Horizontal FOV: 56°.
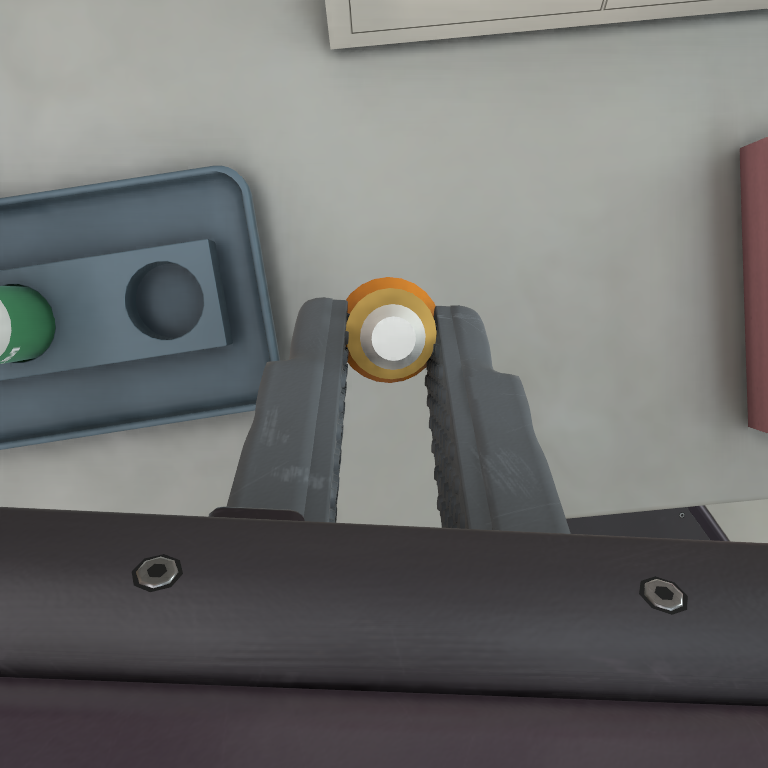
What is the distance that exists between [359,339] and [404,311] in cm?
2.0

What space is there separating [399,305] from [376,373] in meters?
0.021

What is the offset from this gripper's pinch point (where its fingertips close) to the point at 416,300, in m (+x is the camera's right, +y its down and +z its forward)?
(0.006, -0.008, -0.015)

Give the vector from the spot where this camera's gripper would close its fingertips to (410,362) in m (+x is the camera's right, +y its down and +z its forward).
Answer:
(0.004, 0.006, -0.028)

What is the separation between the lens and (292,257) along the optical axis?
11.95 inches

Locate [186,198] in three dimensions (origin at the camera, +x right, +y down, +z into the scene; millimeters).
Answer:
(-82, -77, 296)

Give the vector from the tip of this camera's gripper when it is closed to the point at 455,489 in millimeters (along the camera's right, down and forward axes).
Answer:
(10, 26, -55)

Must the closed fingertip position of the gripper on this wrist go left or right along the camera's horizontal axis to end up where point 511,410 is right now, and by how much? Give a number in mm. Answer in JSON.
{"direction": "right", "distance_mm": 21}

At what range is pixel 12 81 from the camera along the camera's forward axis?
0.292 meters

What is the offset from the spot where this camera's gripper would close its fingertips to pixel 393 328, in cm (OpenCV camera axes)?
(0.1, 0.0, -3.4)

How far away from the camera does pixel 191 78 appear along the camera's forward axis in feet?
0.965

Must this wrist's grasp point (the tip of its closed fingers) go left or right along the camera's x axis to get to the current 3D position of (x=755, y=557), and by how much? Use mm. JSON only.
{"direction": "right", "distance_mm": 39}

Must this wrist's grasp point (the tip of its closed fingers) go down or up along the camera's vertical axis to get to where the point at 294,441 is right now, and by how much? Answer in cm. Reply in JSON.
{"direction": "down", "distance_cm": 1.9}

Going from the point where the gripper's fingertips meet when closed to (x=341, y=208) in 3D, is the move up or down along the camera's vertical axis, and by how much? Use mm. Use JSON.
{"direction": "up", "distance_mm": 64}

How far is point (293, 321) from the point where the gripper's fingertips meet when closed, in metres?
0.149

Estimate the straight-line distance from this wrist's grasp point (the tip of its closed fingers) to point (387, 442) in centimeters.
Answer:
15.4

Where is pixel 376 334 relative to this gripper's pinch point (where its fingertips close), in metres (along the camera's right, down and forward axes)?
(-0.002, 0.001, -0.034)

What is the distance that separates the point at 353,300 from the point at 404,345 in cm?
4.0

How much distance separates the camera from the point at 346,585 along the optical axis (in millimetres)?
70

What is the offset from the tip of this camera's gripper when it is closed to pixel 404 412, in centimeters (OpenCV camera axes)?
(0.8, 2.2, 14.9)
